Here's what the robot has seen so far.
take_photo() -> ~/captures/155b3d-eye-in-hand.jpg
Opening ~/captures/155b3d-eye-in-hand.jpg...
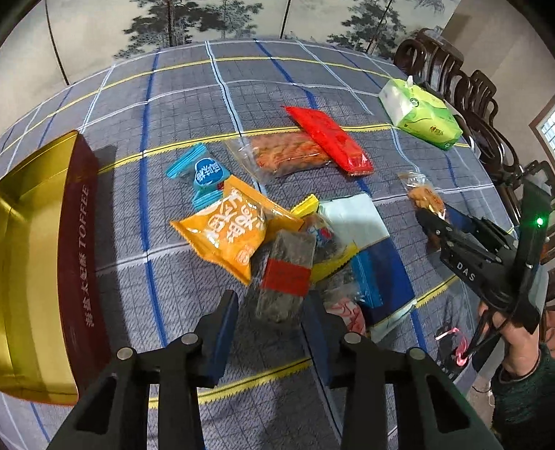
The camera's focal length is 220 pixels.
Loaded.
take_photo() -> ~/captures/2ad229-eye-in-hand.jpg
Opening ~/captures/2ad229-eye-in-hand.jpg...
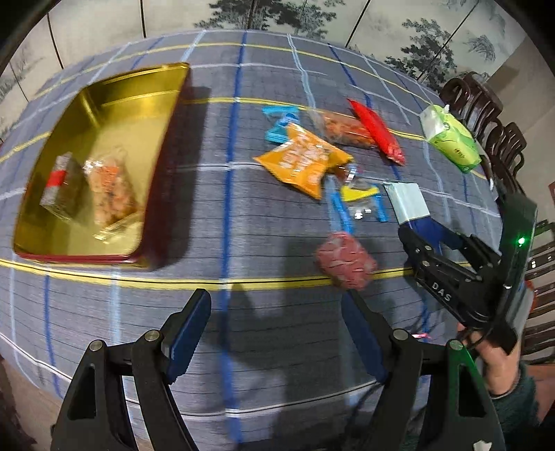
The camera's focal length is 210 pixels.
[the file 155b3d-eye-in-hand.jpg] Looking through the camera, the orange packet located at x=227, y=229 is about 0.142m away.
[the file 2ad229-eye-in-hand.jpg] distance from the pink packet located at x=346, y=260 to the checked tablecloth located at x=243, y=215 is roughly 0.093m
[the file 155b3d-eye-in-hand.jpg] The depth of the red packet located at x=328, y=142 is 0.200m.
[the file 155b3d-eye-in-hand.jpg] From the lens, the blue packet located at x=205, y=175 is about 0.160m away.
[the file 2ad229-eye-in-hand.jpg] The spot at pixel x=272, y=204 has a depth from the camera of 0.189m.
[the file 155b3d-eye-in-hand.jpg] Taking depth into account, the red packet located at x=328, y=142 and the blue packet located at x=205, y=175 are 0.118m apart.
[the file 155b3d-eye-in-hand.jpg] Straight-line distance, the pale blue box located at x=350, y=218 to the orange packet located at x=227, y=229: 0.098m.
